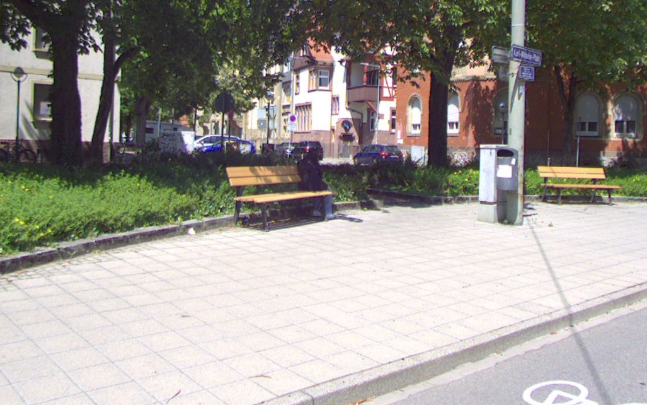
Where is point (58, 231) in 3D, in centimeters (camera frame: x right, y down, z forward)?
(-286, 31, 658)

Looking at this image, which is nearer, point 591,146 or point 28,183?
point 28,183

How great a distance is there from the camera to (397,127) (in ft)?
148

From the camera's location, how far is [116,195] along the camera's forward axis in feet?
26.1

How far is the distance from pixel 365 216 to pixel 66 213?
17.2 feet

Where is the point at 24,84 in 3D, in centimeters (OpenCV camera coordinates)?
(-1300, -493, 2605)

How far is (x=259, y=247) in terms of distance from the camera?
291 inches

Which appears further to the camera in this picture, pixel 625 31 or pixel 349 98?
pixel 349 98

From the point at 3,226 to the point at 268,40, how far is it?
920 centimetres

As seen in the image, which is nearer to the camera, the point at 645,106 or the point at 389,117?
the point at 645,106

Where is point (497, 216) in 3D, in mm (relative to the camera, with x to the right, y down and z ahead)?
(3016, 216, 11266)

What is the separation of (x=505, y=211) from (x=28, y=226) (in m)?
8.09

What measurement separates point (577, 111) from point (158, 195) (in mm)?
33213

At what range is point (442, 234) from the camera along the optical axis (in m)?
9.27

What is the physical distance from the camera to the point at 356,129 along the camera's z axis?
191 feet

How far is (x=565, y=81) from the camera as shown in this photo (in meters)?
33.2

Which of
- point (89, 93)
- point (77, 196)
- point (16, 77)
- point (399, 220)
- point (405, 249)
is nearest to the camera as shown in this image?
point (77, 196)

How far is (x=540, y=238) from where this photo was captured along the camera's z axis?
31.3ft

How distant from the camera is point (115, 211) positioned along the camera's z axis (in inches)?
286

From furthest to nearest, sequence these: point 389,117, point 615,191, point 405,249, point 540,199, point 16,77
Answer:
1. point 389,117
2. point 16,77
3. point 615,191
4. point 540,199
5. point 405,249

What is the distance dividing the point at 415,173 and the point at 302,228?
24.2 ft

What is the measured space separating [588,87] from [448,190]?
73.7 ft

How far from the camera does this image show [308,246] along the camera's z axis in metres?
7.62
